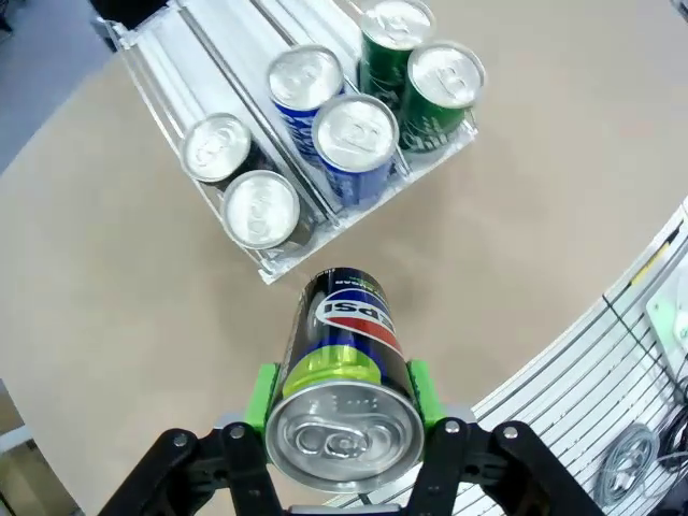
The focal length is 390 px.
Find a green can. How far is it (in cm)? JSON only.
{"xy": [445, 72], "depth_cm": 22.8}
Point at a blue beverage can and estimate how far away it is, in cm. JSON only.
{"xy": [355, 126], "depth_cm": 22.7}
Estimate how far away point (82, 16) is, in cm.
135.8
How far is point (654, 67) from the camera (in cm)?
36.2
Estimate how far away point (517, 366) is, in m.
0.355
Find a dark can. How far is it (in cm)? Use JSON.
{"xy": [218, 151], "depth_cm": 24.9}
